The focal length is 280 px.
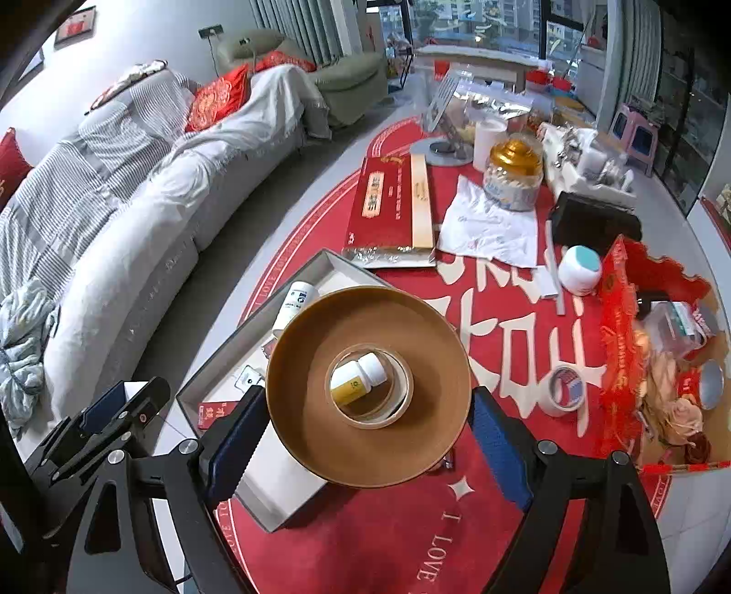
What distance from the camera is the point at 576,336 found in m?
0.288

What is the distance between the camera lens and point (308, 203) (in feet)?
4.003

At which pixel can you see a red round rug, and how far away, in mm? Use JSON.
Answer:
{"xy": [501, 525], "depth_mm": 199}

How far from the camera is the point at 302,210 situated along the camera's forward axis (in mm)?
1196

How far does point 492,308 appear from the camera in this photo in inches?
12.93

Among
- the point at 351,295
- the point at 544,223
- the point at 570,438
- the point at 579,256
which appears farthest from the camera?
the point at 544,223

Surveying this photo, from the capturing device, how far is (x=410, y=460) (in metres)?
0.101

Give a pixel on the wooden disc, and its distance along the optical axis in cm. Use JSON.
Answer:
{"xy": [366, 438], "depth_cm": 10.8}

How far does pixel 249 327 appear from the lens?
13.28 inches

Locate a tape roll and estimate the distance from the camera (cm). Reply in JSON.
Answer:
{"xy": [564, 391], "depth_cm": 25.8}

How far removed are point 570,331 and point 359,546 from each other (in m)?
0.350

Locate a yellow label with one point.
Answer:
(356, 383)

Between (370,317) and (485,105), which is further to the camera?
(485,105)

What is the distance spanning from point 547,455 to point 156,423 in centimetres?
112.9

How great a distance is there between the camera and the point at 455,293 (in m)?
0.348

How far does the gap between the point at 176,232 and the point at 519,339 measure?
0.984m

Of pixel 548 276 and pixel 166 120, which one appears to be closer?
pixel 548 276

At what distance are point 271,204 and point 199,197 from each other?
48.7 centimetres

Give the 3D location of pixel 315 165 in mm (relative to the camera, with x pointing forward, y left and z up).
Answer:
(1412, 302, 826)

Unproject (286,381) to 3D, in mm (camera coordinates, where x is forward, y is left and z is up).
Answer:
(111, 34, -28)

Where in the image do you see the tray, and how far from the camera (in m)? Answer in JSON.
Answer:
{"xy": [279, 498], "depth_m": 0.243}

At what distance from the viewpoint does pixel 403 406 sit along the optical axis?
0.101 m
